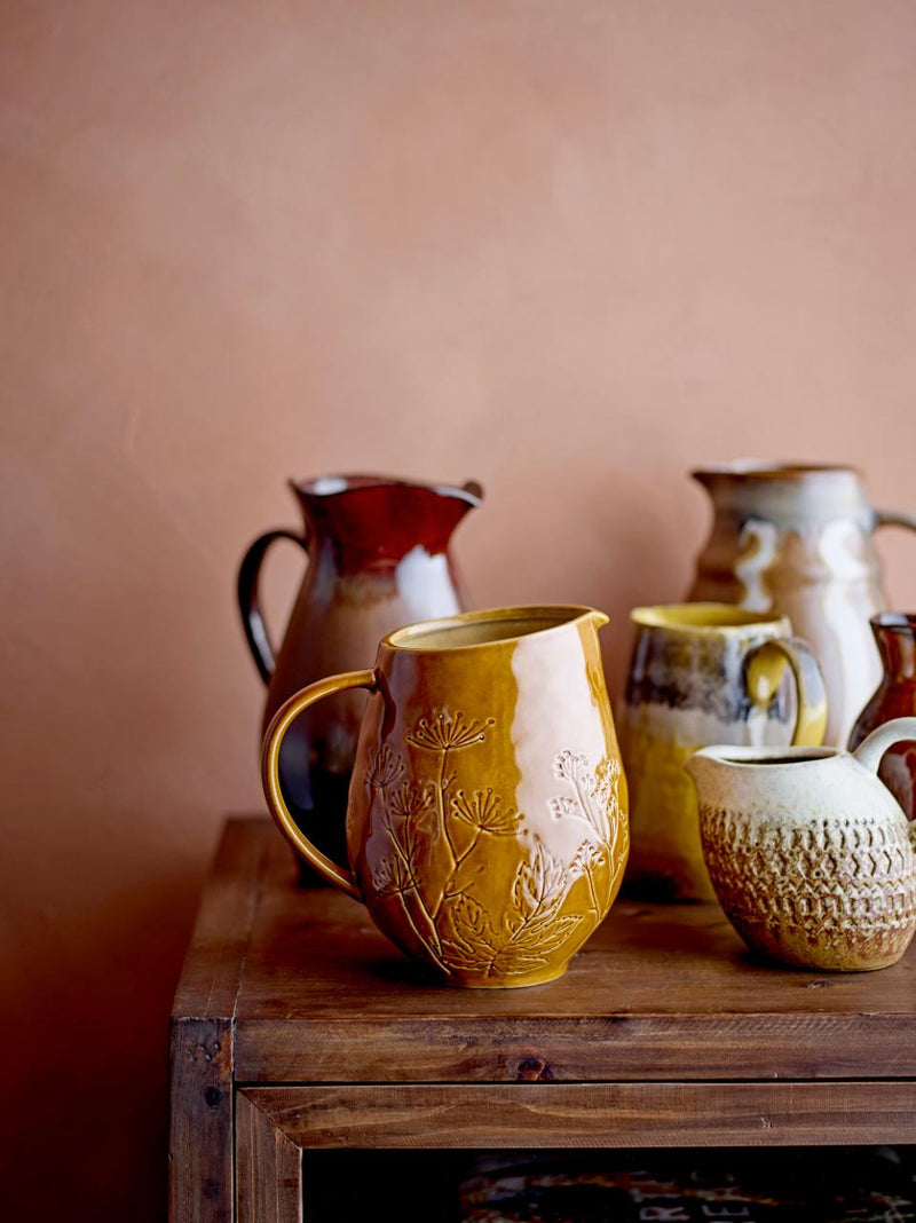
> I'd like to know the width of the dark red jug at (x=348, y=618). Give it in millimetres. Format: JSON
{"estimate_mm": 131}
